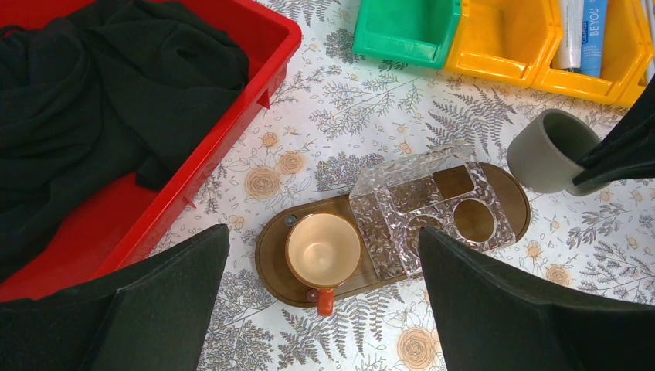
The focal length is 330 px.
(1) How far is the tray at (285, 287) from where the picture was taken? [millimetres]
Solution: about 312 mm
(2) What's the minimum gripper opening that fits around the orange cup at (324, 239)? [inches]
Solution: about 2.4 in
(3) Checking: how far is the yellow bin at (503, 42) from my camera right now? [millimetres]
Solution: about 491 mm
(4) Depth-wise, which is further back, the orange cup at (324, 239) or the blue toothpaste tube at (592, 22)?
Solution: the blue toothpaste tube
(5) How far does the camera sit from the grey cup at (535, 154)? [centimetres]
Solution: about 27.4 cm
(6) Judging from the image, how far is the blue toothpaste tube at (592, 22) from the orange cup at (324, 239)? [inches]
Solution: about 19.4 in
